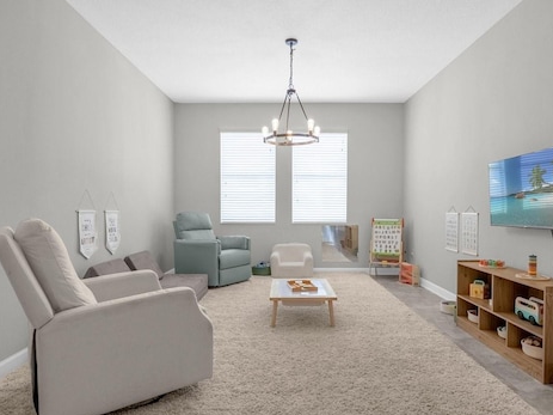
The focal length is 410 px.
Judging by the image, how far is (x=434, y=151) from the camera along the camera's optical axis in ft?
18.3

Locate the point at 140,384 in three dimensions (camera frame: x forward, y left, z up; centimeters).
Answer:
(212, 71, -92)

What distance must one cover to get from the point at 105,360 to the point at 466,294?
324 cm

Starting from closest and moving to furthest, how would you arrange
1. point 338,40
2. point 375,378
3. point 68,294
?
point 68,294 < point 375,378 < point 338,40

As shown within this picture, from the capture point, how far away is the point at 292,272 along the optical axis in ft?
19.1

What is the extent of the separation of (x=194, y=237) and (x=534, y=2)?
4.73m

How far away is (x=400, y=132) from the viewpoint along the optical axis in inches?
277

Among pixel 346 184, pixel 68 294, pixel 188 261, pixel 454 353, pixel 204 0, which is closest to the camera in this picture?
pixel 68 294

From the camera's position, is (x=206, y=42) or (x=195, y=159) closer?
(x=206, y=42)

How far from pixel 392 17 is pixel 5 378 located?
422 cm

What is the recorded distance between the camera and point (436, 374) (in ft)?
8.57

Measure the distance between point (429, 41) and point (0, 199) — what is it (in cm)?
421

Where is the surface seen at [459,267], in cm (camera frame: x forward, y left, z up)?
(391, -178, -58)

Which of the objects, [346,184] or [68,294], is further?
[346,184]

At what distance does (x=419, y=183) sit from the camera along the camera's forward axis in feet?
20.3

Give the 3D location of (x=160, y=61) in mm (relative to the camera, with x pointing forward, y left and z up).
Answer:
(5071, 1416, 1783)

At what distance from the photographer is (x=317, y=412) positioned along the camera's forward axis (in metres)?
2.13

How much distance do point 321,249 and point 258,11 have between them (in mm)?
4278

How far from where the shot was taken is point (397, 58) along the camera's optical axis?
489cm

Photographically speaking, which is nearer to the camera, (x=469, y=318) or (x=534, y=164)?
(x=534, y=164)

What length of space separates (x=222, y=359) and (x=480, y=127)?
11.2 feet

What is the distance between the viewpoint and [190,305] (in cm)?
228

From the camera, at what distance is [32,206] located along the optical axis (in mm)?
3078
